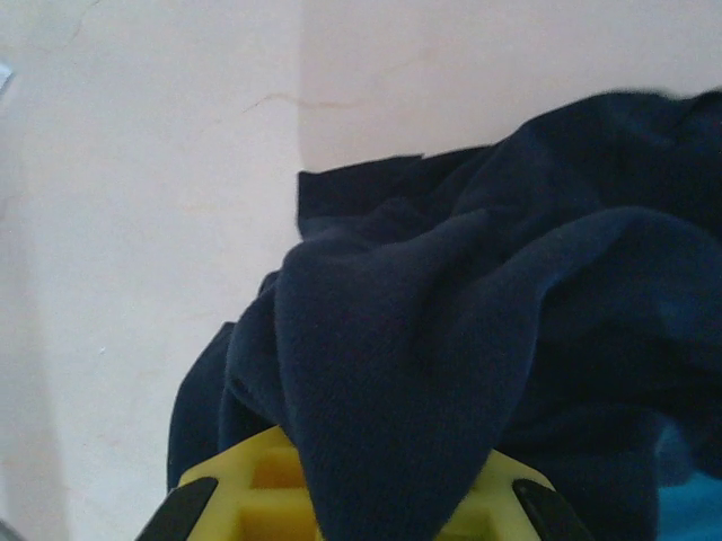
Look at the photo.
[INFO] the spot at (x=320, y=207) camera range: 32.0 centimeters
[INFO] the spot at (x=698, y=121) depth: 25.7 centimeters
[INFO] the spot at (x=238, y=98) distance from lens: 35.8 centimeters
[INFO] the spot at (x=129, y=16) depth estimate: 39.8 centimeters
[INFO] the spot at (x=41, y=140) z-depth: 40.6 centimeters
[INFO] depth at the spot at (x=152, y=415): 34.2 centimeters
